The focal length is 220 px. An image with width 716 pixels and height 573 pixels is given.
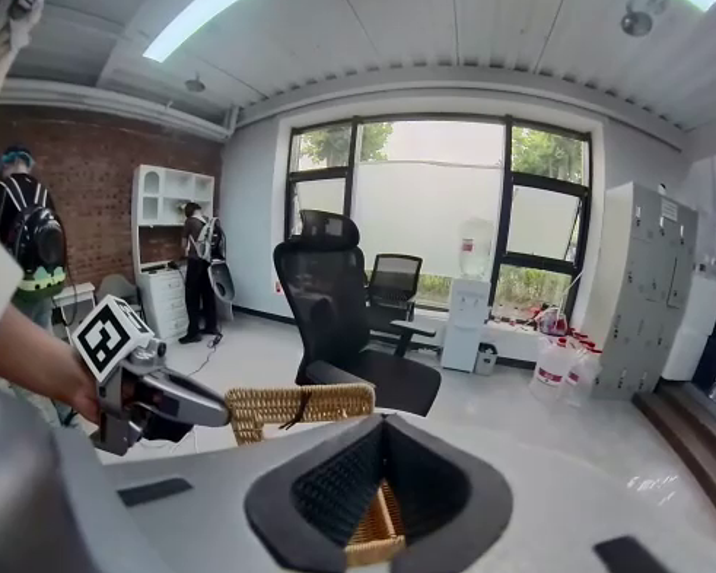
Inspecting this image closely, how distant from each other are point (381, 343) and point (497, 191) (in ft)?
6.802

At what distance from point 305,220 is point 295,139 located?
264.6 cm

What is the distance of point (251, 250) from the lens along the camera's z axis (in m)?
2.947

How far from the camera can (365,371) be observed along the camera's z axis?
3.217 ft

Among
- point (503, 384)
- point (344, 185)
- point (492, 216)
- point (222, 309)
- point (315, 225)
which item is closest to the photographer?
point (315, 225)

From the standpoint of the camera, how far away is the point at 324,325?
923mm

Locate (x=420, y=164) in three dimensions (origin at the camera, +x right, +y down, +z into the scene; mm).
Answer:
(664, -1375, 2251)

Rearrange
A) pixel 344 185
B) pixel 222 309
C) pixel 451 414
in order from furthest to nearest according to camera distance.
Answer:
pixel 222 309 → pixel 344 185 → pixel 451 414

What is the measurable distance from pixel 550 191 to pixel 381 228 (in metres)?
1.905

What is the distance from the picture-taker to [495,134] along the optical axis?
187.8 centimetres

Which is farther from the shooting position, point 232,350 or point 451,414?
point 232,350

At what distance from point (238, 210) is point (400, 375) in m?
3.146

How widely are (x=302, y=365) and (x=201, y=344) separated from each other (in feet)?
6.387

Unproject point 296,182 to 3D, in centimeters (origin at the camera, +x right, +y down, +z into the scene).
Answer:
(-84.3, -140.6, 288.0)

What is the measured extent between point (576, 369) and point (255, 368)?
269.0cm

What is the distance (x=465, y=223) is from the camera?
1677mm

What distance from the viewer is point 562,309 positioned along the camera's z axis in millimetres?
1752

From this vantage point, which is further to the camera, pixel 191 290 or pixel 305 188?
pixel 305 188

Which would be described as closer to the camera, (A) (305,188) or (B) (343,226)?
(B) (343,226)

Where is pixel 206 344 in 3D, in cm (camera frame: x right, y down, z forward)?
(-165.8, 59.4, 213.6)

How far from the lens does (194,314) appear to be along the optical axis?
2226 mm

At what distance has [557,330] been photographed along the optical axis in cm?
161.6

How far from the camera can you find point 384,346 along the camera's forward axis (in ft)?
7.637
